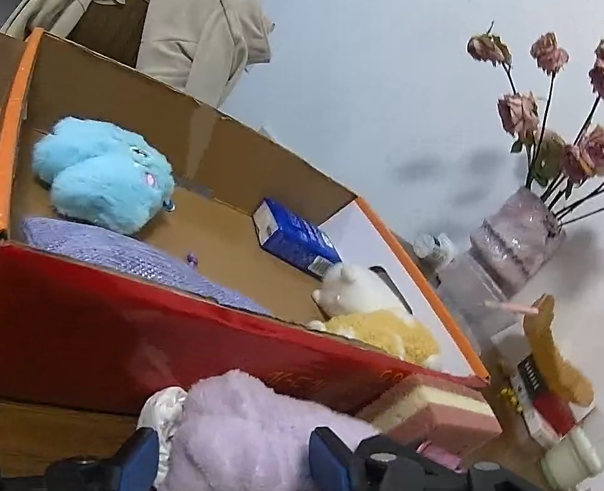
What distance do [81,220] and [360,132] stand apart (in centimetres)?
111.4

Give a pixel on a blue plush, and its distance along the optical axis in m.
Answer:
[104,174], 0.241 m

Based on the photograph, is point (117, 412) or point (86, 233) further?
point (86, 233)

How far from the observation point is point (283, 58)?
1664 mm

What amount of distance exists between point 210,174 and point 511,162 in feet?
2.522

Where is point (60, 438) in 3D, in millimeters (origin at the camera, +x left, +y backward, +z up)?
(87, -144, -68)

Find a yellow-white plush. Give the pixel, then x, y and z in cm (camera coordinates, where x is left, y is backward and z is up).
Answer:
(372, 317), at (-4.6, -30.1, -4.5)

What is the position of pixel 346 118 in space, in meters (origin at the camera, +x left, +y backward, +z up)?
(-0.135, -1.330, 0.369)

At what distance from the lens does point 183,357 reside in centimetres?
15.7

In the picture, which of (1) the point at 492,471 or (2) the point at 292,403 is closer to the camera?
(1) the point at 492,471

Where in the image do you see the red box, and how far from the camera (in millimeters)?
(126, 336), 138 millimeters

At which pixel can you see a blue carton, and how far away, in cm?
(293, 235), 39.1 cm

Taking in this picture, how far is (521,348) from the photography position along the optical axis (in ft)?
2.566

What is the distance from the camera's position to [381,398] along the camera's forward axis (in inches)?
9.32

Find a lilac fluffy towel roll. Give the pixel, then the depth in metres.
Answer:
[239,443], 0.135 metres

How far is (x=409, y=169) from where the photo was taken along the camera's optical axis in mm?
1120

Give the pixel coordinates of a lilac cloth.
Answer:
(112, 257)

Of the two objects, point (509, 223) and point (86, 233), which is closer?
point (86, 233)

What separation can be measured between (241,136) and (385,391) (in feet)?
0.762

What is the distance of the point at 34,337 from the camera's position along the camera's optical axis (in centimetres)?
12.3

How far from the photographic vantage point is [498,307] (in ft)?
2.021

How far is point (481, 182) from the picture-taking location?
3.186 ft

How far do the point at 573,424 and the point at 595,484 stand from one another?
160 millimetres
